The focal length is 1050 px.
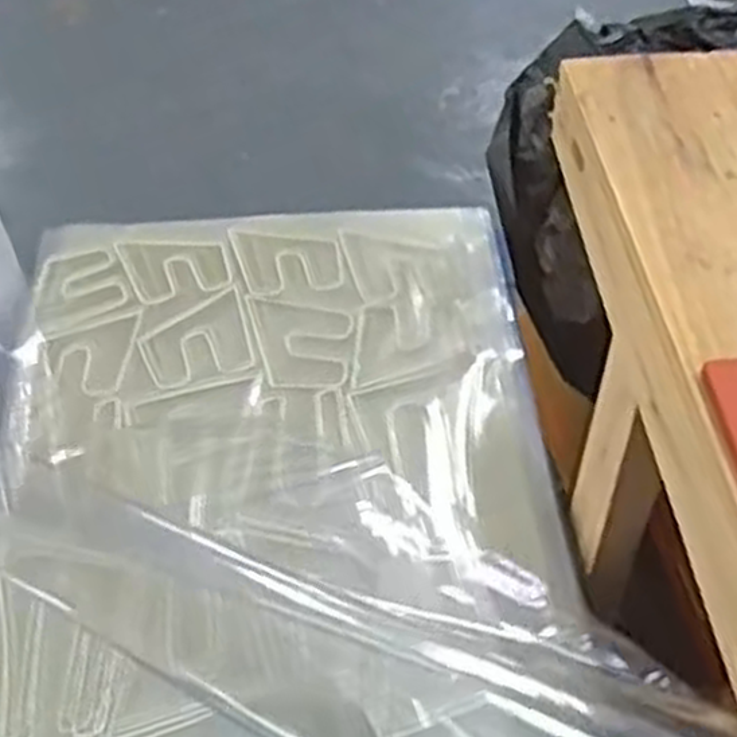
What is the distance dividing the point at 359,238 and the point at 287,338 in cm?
14.7

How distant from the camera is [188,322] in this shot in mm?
1003

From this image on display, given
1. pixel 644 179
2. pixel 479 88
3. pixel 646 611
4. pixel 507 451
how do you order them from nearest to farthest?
pixel 644 179, pixel 646 611, pixel 507 451, pixel 479 88

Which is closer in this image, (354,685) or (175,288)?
(354,685)

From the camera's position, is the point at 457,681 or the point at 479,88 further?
the point at 479,88

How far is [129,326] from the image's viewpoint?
3.289ft

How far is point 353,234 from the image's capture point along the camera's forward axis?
1071 mm

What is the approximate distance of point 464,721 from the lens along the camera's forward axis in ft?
2.49

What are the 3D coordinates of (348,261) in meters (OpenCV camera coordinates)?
(-0.020, -0.109, 1.051)

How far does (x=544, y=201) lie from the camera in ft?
3.73

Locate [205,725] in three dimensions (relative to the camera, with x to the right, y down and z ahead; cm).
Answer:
(-11.5, 24.3, 75.5)

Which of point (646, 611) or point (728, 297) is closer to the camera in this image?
point (728, 297)

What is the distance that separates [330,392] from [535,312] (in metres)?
0.29

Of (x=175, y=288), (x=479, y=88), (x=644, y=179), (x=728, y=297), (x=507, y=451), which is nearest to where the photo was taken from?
(x=728, y=297)

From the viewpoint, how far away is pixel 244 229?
43.37 inches

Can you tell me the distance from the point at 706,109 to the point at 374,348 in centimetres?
35.4

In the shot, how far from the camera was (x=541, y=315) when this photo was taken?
112.1 centimetres

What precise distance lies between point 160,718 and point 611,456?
1.199 ft

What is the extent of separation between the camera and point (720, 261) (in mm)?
676

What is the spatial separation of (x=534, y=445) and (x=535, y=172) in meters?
0.34

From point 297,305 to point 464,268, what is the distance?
0.17 metres

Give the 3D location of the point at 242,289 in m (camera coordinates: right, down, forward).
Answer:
(-0.125, -0.079, 1.034)

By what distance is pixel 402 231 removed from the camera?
1092mm
